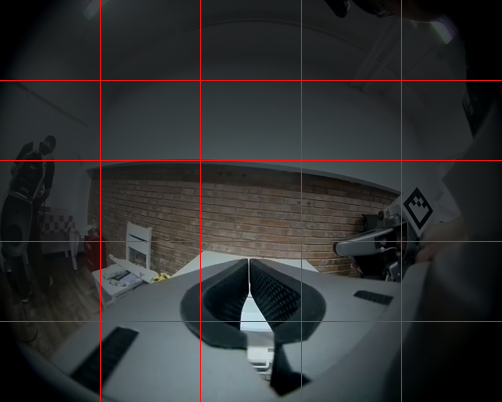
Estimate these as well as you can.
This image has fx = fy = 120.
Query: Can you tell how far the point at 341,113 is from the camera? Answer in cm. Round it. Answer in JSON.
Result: {"estimate_cm": 78}
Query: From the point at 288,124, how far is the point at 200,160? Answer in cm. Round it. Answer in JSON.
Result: {"estimate_cm": 71}
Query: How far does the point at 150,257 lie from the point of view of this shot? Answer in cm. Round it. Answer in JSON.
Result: {"estimate_cm": 87}
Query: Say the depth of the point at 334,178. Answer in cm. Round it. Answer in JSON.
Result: {"estimate_cm": 88}
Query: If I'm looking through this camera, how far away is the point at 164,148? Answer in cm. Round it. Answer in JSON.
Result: {"estimate_cm": 80}
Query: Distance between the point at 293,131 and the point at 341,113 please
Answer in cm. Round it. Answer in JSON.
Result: {"estimate_cm": 61}
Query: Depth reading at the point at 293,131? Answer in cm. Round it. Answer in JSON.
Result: {"estimate_cm": 77}
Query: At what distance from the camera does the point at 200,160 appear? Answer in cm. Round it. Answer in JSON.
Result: {"estimate_cm": 79}
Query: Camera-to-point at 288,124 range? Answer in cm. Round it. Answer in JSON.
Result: {"estimate_cm": 78}
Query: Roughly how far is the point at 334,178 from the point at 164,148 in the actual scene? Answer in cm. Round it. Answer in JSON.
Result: {"estimate_cm": 145}
